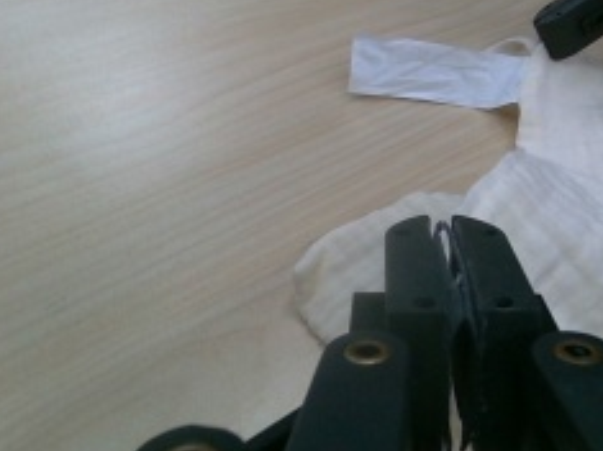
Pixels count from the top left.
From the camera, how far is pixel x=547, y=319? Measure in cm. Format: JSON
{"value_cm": 7.6}
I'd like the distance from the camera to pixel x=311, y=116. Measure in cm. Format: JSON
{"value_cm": 26.9}
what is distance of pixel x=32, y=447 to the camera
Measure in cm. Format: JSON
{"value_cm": 16.7}
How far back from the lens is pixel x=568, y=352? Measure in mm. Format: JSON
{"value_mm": 68}
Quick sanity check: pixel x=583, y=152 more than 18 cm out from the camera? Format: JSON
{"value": true}
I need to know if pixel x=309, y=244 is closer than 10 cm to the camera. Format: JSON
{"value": false}
